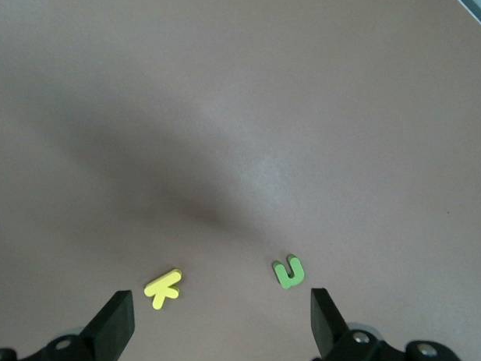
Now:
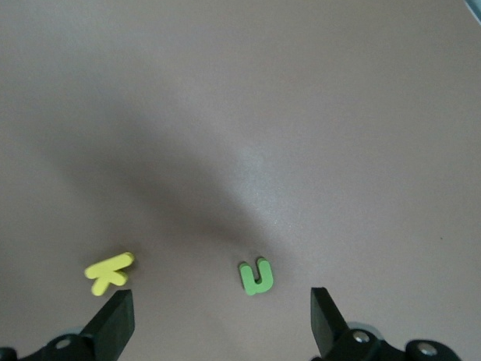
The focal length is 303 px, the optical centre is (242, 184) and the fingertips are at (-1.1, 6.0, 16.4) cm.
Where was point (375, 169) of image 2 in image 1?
[381, 162]
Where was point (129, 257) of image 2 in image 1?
[178, 273]
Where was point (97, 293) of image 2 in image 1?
[157, 307]
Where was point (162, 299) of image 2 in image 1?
[211, 303]
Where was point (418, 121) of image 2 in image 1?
[418, 114]
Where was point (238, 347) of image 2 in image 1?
[282, 332]
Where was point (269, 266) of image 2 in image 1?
[299, 261]
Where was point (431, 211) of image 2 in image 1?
[436, 192]
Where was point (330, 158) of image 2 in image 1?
[340, 157]
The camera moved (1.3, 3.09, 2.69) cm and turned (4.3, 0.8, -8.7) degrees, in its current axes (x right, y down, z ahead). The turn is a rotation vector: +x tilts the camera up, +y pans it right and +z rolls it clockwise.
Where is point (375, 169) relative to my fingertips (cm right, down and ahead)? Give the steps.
Match in image 1: (381, 162)
Lens distortion: small
With the camera's turn undone = (381, 162) rotated by (-4.3, -0.8, 8.7) degrees = (376, 206)
Parallax in y = 206 - 169 = 37 px
Pixels from centre = 206 - 184 = 22 px
Depth = (focal length · move down - pixels from centre · move ahead) / parallax = (303 · 3.09 - 22 · 2.69) / 37 = (936.27 - 59.18) / 37 = 877.09 / 37 = 23.7 cm
Right of the camera = (x - centre x) · depth / focal length = (375 - 242) · 23.7 / 303 = 10.4 cm
Down from the camera = (y - centre y) · depth / focal length = (169 - 184) · 23.7 / 303 = -1.2 cm
From the fingertips = (right, down, depth) - fingertips = (10.4, -1.2, 23.7) - (-1.1, 6.0, 16.4) = (11.5, -7.2, 7.3) cm
Between the fingers? no
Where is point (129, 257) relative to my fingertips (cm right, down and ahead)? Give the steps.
Match in image 1: (178, 273)
Lens distortion: small
With the camera's turn undone = (178, 273) rotated by (-4.3, -0.8, 8.7) degrees = (157, 287)
Parallax in y = 287 - 257 = 30 px
Pixels from centre = 287 - 184 = 103 px
Depth = (focal length · move down - pixels from centre · move ahead) / parallax = (303 · 3.09 - 103 · 2.69) / 30 = (936.27 - 277.07) / 30 = 659.2 / 30 = 22.0 cm
Right of the camera = (x - centre x) · depth / focal length = (129 - 242) · 22.0 / 303 = -8.2 cm
Down from the camera = (y - centre y) · depth / focal length = (257 - 184) · 22.0 / 303 = 5.3 cm
From the fingertips = (right, down, depth) - fingertips = (-8.2, 5.3, 22.0) - (-1.1, 6.0, 16.4) = (-7.1, -0.7, 5.6) cm
Between the fingers? no
